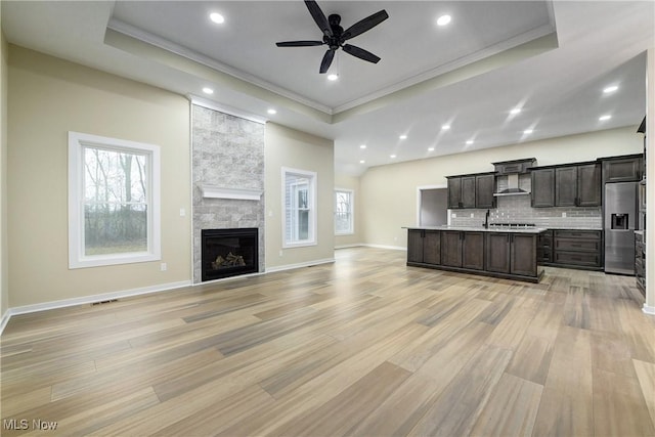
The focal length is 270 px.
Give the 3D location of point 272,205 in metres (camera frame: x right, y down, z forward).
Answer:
(-1.17, -0.28, 5.77)

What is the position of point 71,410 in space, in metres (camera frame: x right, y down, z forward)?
(-1.54, 1.15, 1.62)

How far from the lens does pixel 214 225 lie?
16.1 feet

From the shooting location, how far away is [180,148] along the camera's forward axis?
4.53 metres

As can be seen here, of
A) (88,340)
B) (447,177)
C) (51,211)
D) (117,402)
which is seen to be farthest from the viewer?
(447,177)

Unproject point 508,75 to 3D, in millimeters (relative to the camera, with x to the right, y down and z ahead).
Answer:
(2555, -2027, 3820)

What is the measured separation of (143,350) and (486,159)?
29.1 ft

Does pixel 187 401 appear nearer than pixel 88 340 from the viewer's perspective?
Yes

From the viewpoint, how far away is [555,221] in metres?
6.67

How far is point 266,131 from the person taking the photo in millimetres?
5684

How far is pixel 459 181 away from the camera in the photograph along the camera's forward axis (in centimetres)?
798

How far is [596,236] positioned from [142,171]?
29.2 ft

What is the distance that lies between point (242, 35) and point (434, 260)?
5367 mm

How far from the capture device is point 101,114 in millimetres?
3773

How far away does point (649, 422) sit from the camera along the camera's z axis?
1518mm

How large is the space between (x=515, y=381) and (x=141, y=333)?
3.28 m

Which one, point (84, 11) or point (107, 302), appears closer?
point (84, 11)

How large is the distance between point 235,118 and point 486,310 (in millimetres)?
5141

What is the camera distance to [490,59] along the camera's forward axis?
3709 millimetres

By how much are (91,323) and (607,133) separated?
10.1m

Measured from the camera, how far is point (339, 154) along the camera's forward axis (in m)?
8.73

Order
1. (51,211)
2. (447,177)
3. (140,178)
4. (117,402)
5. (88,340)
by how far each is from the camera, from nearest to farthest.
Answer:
(117,402), (88,340), (51,211), (140,178), (447,177)

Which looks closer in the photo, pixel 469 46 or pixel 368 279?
pixel 469 46
